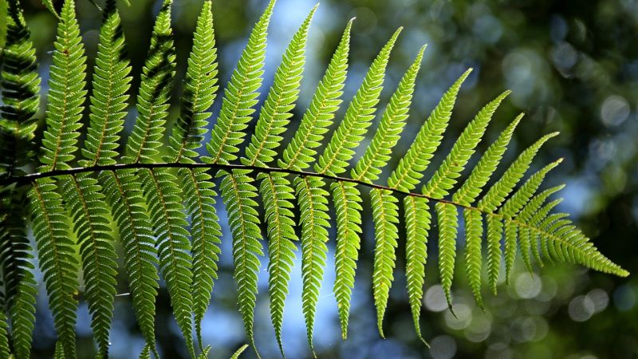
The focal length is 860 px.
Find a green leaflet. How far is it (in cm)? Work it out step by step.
Pixel: (135, 246)
Edge pixels: (120, 171), (155, 356)
Span in pixels = √((155 − 120)² + (356 − 171)²) = 188 px
Actual span ≈ 18.5 cm
Depth = focal length × actual span ÷ span in pixels = 860 × 18.5 ÷ 188 = 84.6 cm
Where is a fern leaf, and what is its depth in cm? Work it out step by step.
Pixel: (202, 238)
Edge pixels: (198, 170), (202, 344)
Span in pixels = √((202 − 198)² + (344 − 170)²) = 174 px
Actual span ≈ 17.5 cm
Depth = focal length × actual span ÷ span in pixels = 860 × 17.5 ÷ 174 = 86.5 cm
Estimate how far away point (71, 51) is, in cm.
79.7
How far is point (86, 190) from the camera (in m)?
0.838
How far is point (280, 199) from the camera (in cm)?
89.1
